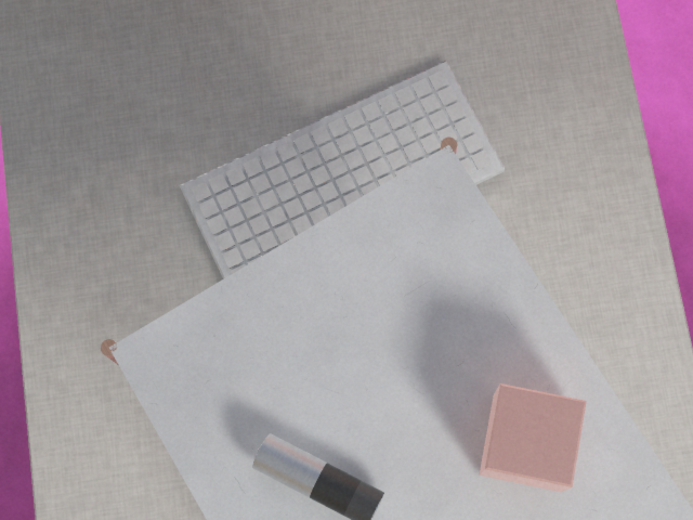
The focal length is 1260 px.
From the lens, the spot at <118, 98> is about 1.31 m away.
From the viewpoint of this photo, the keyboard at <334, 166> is 1.26 m away.
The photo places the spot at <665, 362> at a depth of 1.22 m.
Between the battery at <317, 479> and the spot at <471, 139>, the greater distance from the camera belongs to the spot at <471, 139>.
